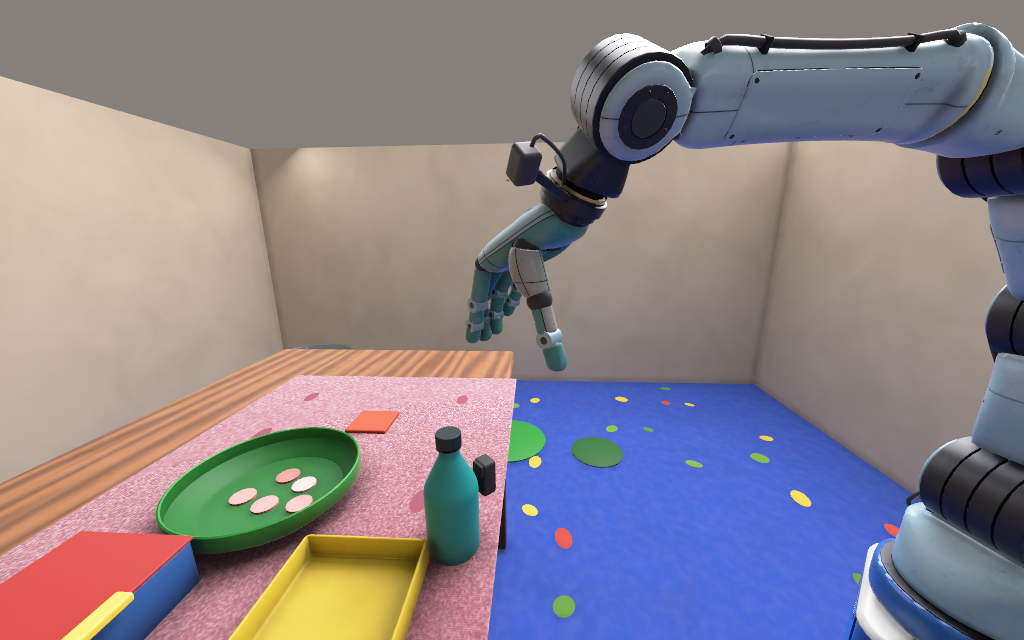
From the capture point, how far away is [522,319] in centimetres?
285.2

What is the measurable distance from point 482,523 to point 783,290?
112.21 inches

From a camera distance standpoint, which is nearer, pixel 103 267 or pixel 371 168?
pixel 103 267

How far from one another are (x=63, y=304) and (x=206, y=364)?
79.3 centimetres

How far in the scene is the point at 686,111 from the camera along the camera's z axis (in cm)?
27.0

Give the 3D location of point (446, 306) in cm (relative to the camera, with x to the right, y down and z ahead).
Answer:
(-52.0, -10.7, 286.2)

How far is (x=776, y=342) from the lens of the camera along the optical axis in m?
2.604

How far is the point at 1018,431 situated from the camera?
1.462 feet

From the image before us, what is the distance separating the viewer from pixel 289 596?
0.415m

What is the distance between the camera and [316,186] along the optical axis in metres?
2.698

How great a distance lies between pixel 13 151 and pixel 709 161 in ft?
11.701

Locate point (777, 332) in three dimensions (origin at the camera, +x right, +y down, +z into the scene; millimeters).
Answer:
(1911, 90, 2594)

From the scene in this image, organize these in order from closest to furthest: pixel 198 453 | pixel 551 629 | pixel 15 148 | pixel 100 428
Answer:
pixel 198 453 < pixel 551 629 < pixel 15 148 < pixel 100 428

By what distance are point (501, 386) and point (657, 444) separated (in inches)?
58.64

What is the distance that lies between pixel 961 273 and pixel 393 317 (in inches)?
124.06

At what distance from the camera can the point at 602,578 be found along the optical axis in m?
1.273

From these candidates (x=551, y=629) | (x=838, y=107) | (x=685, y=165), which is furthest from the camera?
(x=685, y=165)

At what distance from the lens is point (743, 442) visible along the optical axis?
208.1 centimetres

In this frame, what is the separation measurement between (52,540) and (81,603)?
0.261 m

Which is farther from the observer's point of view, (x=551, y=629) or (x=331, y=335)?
(x=331, y=335)

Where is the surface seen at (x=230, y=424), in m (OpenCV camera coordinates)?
(-0.620, 0.230, 0.794)

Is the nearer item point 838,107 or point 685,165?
point 838,107

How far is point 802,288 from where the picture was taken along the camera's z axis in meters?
2.356
